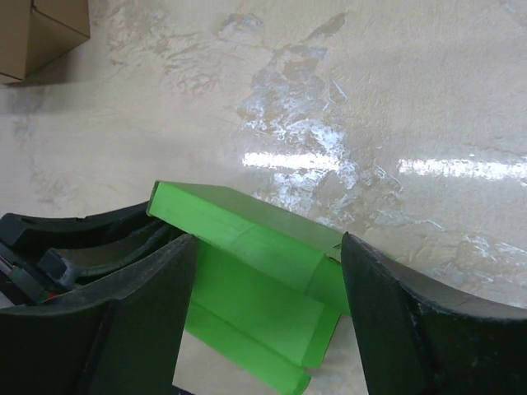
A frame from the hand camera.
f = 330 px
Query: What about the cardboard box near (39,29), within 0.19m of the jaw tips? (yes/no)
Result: no
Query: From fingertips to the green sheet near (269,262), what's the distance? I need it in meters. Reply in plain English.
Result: My estimate: 0.033m.
